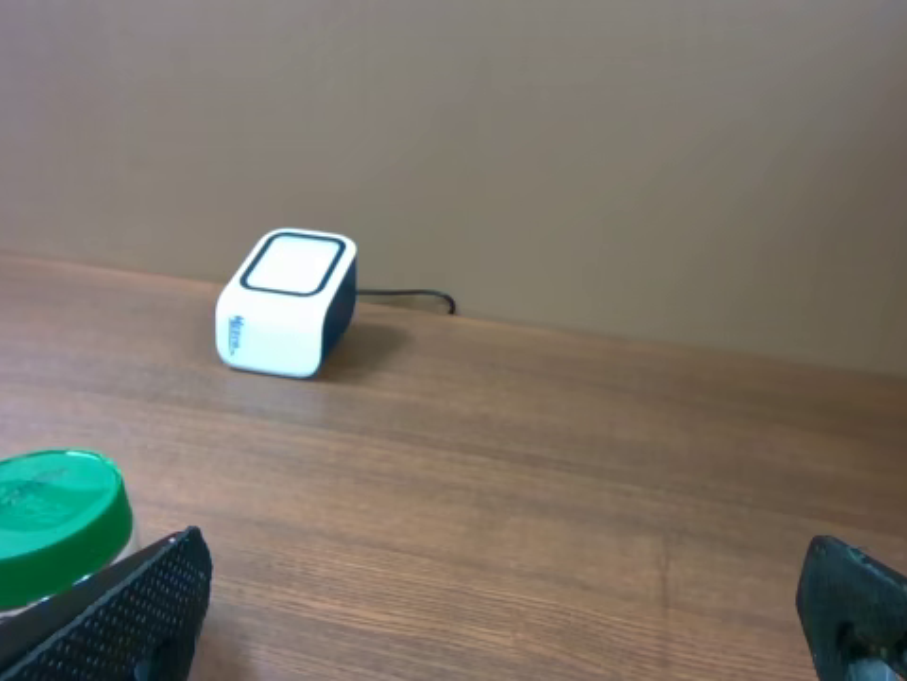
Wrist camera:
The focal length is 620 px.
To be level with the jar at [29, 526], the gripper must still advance 101 mm.
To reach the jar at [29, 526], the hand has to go left.
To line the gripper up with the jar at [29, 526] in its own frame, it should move 175 mm to the left and 84 mm down.
